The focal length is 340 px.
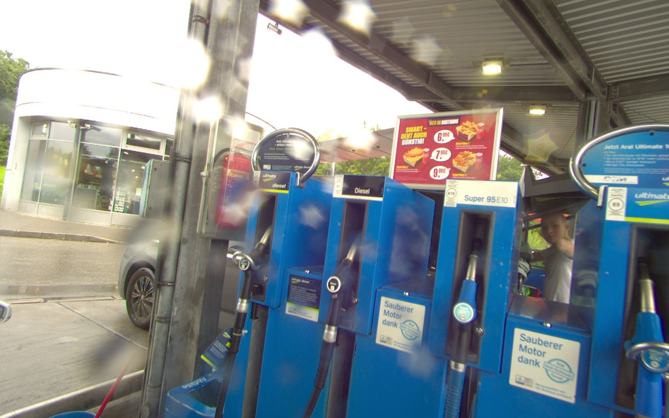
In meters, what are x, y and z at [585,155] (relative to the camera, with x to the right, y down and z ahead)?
(5.29, -1.29, 7.31)

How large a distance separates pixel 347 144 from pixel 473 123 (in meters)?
12.9

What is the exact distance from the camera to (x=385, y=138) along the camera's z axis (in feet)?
4.33

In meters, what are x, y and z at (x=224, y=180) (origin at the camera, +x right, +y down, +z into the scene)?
(-0.57, -0.18, 1.75)

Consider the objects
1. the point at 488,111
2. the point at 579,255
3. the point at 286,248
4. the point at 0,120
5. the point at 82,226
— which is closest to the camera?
the point at 579,255

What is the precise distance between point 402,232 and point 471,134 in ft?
1.40

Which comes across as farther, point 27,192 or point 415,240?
point 27,192

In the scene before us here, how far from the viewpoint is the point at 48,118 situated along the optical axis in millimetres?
13334

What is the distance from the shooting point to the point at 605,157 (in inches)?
282

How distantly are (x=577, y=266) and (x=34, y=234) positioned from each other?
11567 millimetres

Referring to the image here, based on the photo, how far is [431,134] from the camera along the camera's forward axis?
132cm

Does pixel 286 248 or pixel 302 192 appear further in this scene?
pixel 286 248

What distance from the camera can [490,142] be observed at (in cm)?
121

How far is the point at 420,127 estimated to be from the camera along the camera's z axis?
58.1 inches

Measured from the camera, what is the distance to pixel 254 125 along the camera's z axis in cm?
191

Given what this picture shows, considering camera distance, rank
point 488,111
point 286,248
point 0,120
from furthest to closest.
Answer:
point 0,120
point 286,248
point 488,111

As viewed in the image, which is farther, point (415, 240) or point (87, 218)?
point (87, 218)

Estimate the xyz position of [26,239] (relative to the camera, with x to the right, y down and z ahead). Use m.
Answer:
(-7.85, 0.51, 8.72)

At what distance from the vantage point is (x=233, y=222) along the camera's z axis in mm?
1792

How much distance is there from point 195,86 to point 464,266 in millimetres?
1868

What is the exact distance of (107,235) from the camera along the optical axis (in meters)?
10.5

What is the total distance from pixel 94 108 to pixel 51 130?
2431 mm

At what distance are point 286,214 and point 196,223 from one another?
2.75ft
